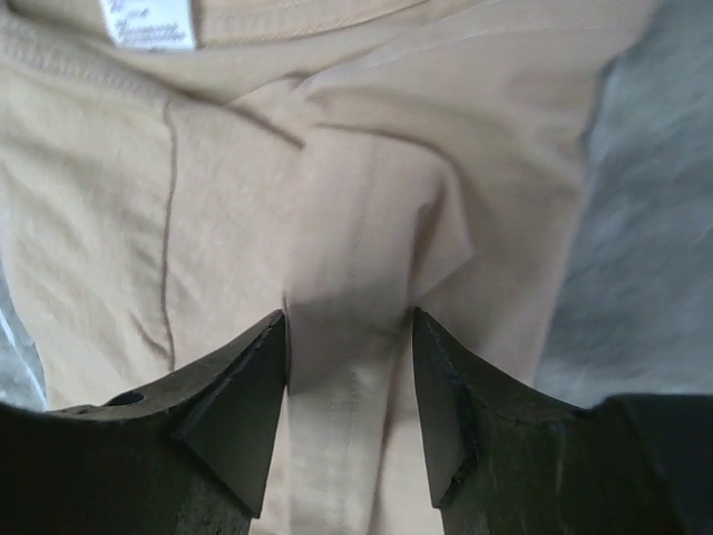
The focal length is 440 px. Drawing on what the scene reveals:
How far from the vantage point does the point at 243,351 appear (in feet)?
0.337

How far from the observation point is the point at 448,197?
0.429 feet

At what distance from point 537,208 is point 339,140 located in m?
0.062

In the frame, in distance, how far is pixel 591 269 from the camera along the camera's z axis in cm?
13.2

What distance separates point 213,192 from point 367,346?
0.076m

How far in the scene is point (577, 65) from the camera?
0.361 feet

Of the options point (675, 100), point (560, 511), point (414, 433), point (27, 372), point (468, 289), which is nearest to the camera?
point (560, 511)

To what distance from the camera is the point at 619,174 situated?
0.397ft

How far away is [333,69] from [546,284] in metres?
0.090

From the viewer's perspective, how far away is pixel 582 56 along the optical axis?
0.109 m

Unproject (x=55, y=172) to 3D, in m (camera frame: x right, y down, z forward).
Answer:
(-0.120, -0.036, 0.167)

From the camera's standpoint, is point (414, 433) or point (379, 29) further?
point (414, 433)

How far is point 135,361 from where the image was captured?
0.196 meters

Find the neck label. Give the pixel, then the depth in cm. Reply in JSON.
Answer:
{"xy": [150, 22], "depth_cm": 13.2}

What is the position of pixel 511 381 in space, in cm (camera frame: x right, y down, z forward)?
(2.9, 2.3, 8.6)

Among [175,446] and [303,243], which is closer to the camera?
[175,446]

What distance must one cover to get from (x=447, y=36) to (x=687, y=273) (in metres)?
0.095

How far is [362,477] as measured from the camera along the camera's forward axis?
6.66 inches
